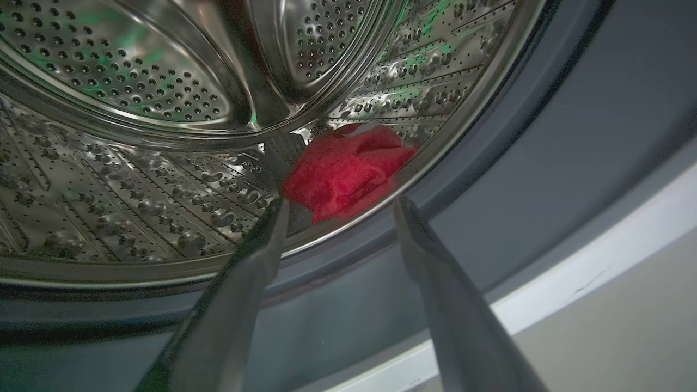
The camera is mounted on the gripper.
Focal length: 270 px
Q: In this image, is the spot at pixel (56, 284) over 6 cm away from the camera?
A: yes
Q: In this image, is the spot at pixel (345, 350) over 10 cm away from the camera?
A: yes
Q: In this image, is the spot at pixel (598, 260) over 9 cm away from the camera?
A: yes
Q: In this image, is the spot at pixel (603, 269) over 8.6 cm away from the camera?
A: yes
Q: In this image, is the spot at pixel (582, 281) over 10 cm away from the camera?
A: yes
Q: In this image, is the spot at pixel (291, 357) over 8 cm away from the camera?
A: yes
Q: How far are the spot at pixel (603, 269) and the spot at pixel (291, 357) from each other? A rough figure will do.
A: 22 cm
